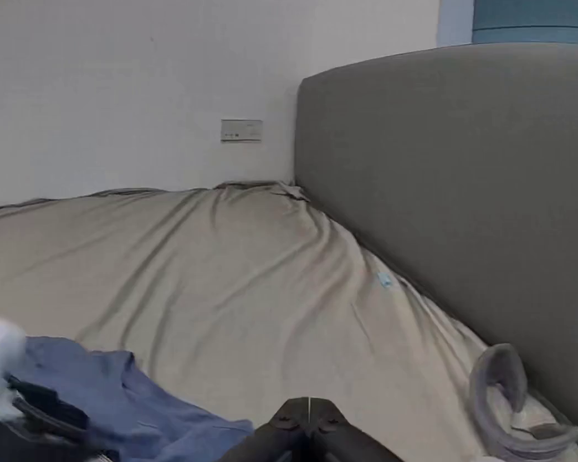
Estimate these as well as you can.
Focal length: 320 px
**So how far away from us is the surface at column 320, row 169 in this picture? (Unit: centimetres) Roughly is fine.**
113 centimetres

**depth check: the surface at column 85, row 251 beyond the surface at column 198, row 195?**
no

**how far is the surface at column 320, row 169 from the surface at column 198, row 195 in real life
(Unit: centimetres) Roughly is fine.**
50 centimetres

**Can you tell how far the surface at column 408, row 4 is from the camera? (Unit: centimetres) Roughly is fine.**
67 centimetres

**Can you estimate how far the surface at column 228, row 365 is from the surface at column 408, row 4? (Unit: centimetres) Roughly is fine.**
93 centimetres

